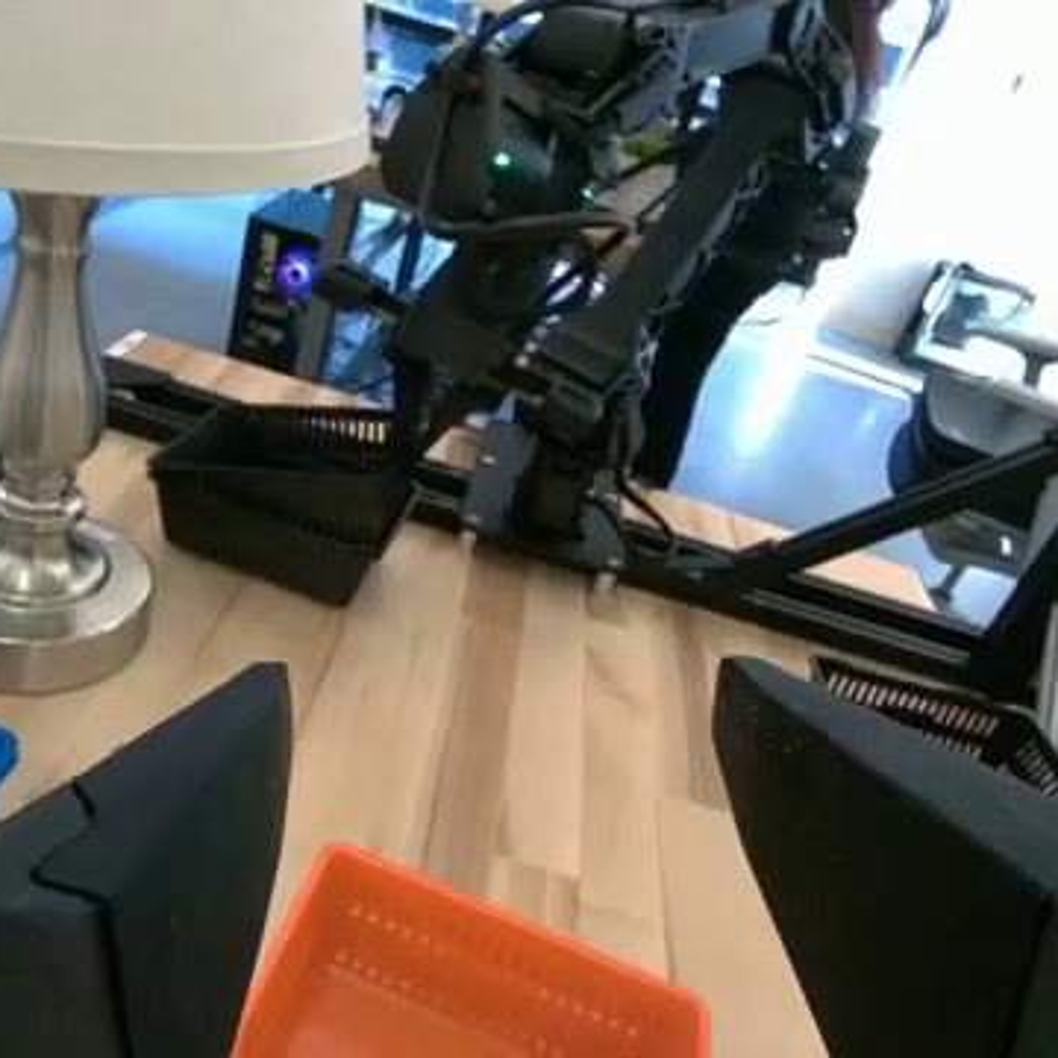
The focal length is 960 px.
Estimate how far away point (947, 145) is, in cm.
372.2
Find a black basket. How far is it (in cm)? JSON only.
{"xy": [283, 495], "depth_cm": 60.3}
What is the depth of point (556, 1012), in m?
0.367
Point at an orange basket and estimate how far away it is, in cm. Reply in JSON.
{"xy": [409, 971], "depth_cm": 37.8}
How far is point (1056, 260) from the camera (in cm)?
372.3
